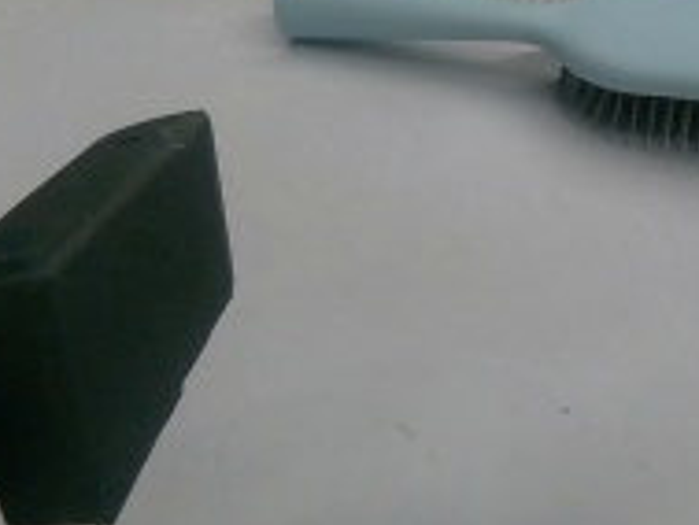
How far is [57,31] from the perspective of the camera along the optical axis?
0.326 meters

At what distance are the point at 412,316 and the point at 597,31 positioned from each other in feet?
0.420

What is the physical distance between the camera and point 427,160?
0.889 ft

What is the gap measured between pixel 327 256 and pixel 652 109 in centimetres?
13.8

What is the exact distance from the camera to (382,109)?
29.2 cm

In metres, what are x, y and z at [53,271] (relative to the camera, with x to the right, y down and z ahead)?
(-0.024, 0.001, 0.072)

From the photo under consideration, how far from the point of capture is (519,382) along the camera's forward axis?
0.204m

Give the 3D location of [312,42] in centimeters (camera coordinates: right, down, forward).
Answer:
(-1.4, -8.9, 32.6)

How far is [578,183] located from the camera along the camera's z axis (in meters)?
0.263

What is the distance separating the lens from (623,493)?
0.592ft

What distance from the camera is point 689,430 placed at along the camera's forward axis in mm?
192

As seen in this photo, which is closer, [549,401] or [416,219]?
[549,401]

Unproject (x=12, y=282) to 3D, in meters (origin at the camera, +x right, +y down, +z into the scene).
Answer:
(-0.027, 0.001, 0.072)

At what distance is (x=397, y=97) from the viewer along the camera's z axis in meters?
0.298

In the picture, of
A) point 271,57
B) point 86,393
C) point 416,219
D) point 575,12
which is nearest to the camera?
point 86,393

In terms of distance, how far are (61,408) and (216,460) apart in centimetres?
11.8

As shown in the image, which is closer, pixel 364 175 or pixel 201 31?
pixel 364 175

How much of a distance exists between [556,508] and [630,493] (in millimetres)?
18

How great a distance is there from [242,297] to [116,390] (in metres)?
0.144

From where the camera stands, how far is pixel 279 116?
287 millimetres

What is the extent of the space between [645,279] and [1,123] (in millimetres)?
212

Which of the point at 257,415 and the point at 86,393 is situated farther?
the point at 257,415

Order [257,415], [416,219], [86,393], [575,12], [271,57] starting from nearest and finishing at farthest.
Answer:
[86,393]
[257,415]
[416,219]
[575,12]
[271,57]
